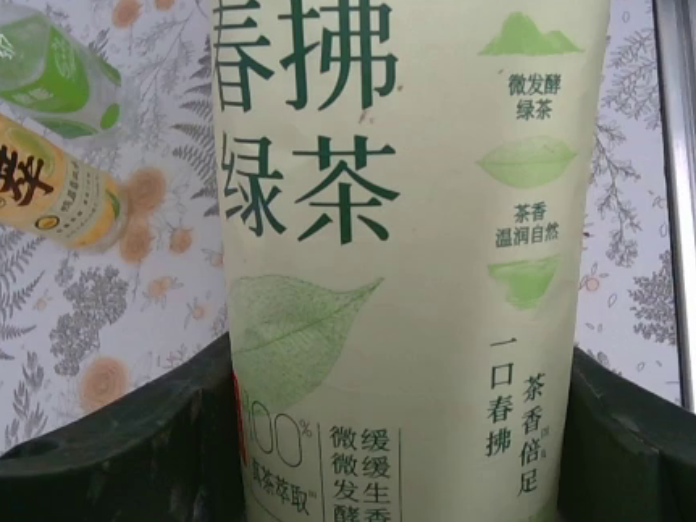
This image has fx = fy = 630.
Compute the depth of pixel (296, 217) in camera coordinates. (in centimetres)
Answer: 7.7 centimetres.
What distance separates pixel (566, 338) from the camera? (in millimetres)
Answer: 90 millimetres.
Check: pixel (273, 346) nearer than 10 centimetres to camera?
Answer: Yes.
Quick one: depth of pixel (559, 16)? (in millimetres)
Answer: 71 millimetres.
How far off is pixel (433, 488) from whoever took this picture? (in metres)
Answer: 0.086 metres.
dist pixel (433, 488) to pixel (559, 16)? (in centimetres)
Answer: 6.3 centimetres.
